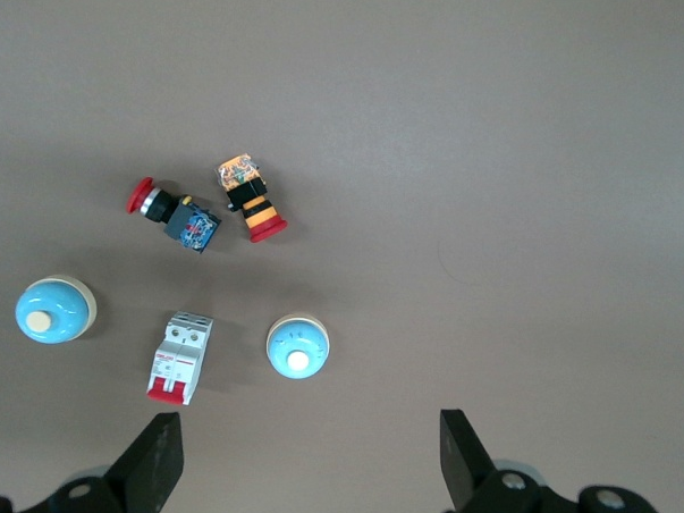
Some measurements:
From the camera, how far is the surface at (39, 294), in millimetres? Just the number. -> 391
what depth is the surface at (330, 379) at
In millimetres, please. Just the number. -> 469
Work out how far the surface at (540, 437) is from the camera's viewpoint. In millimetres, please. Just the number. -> 509
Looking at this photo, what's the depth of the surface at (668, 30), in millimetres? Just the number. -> 425
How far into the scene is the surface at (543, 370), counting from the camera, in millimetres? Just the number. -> 491
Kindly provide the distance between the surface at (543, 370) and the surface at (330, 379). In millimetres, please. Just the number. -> 240
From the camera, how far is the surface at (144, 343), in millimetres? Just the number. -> 441
